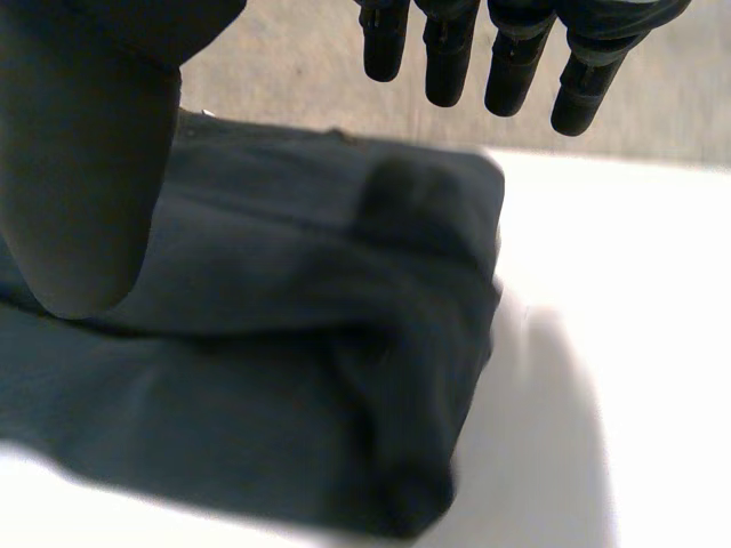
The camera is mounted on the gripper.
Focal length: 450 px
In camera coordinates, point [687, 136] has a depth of 0.597 m.
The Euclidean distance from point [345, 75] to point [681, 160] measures 0.512 m.
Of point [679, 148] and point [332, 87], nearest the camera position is point [679, 148].
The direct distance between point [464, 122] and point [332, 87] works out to 0.229 m.
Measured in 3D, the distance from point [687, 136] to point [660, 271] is 0.461 m.
